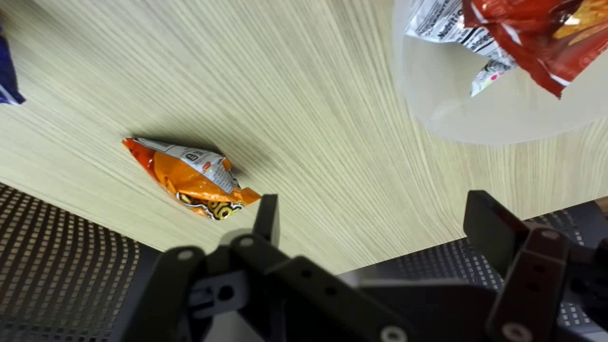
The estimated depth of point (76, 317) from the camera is 59 centimetres.
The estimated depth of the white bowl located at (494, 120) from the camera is 26 centimetres.
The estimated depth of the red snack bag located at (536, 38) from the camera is 17 centimetres.
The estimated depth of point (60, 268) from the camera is 61 centimetres.
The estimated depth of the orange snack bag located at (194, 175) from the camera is 31 centimetres.
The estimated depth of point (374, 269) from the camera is 78 centimetres.
